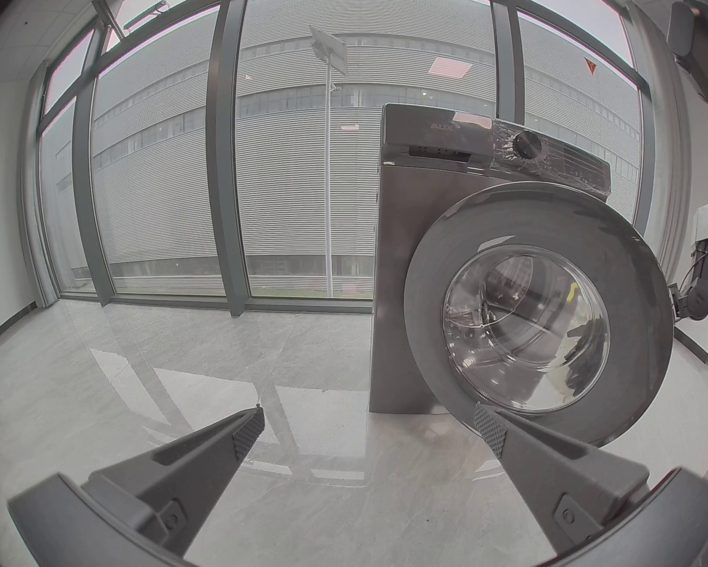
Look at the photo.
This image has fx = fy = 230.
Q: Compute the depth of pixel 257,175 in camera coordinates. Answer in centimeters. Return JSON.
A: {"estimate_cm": 111.6}
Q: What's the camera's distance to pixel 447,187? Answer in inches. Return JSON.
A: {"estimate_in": 15.8}
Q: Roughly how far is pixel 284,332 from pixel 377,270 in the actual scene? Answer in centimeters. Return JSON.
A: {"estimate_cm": 81.2}
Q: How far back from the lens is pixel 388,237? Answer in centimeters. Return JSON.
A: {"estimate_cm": 45.4}
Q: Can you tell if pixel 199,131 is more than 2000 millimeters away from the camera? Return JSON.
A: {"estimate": false}
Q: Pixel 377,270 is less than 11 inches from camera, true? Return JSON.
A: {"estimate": false}
